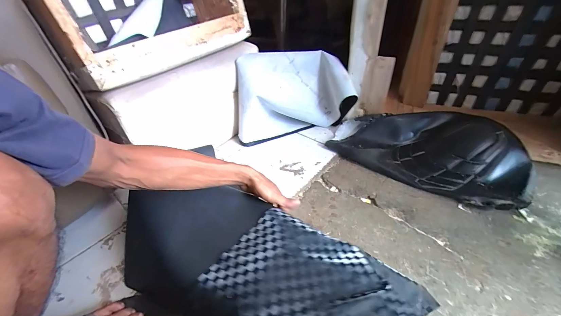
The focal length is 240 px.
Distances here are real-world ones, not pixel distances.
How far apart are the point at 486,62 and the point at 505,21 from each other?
0.393 ft

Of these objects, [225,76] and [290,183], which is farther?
[225,76]

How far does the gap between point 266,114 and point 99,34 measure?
0.55 m

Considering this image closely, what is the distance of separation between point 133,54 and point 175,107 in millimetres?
181

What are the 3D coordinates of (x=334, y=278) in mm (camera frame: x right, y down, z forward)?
(85, 191, 376)

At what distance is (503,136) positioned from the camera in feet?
2.26

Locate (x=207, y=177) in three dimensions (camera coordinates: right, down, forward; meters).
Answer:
(-0.143, 0.038, 0.466)

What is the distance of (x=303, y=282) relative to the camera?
37.3cm

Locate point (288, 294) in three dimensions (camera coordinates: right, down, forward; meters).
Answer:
(0.013, 0.206, 0.361)

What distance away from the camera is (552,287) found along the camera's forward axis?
45.3 centimetres

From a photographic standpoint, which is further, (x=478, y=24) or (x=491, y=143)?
(x=478, y=24)

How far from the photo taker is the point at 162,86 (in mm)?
666

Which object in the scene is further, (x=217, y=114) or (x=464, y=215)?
(x=217, y=114)

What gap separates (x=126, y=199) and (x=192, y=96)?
37.2 centimetres

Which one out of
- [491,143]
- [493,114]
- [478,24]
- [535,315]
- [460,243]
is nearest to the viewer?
[535,315]

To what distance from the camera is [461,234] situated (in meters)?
0.55

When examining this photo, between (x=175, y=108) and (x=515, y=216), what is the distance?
93.8 cm

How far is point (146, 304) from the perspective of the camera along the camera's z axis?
0.48 m

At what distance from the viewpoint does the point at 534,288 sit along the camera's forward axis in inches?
17.96

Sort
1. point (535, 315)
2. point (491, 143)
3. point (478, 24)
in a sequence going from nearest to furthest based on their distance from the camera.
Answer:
point (535, 315) < point (491, 143) < point (478, 24)

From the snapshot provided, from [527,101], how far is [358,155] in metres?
0.63

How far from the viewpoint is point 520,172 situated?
630 millimetres

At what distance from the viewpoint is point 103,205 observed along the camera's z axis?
710mm
